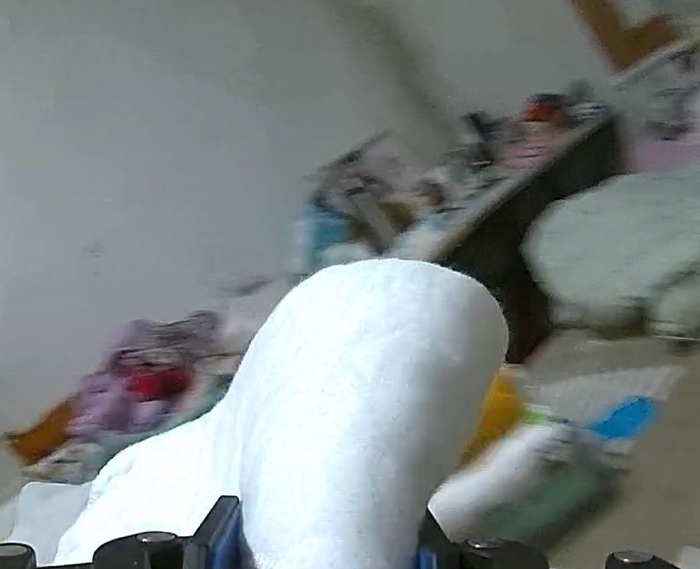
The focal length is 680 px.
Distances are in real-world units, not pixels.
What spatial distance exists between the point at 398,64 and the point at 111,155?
43.79 inches

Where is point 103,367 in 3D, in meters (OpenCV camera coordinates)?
(-0.586, 0.191, 1.524)

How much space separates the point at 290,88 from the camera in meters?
2.134

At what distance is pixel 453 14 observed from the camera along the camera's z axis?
6.909 feet

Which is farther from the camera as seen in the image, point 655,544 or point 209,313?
point 209,313

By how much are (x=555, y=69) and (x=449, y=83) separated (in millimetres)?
429

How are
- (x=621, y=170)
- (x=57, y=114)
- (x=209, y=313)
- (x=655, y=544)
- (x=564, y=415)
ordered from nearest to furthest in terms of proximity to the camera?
(x=655, y=544) < (x=564, y=415) < (x=209, y=313) < (x=57, y=114) < (x=621, y=170)

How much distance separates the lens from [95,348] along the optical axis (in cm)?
163.7

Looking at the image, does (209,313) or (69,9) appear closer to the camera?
(209,313)

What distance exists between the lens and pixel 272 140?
6.722ft

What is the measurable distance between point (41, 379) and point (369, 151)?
120.6 centimetres

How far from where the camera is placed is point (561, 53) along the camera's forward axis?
1.906 metres

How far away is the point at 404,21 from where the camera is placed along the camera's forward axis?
7.396ft

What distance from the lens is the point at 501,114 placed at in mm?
2191

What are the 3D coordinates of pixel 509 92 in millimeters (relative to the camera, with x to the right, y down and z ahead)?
(522, -635, 2116)

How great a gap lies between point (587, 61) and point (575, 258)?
3.869 feet

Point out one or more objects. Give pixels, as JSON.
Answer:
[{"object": "white sock", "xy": [365, 402]}]

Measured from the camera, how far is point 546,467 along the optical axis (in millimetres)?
535
